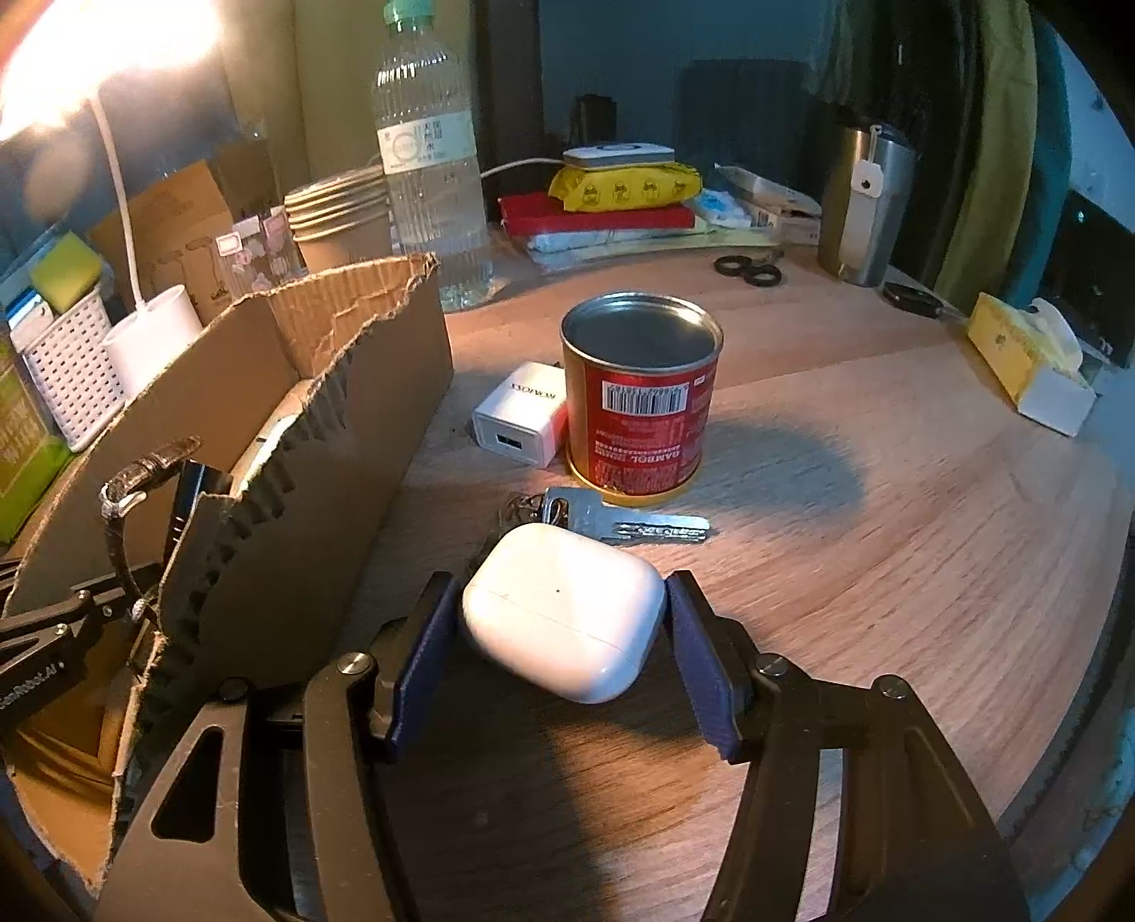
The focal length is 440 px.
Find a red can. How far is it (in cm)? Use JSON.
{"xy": [642, 403], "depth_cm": 13.1}
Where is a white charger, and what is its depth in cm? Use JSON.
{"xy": [521, 418], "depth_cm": 17.1}
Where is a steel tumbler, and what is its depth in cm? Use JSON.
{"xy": [862, 206], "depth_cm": 25.4}
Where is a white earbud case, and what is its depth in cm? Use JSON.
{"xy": [568, 610], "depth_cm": 9.9}
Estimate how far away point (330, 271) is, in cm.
18.9
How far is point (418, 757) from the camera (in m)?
0.102
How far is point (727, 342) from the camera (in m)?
0.244
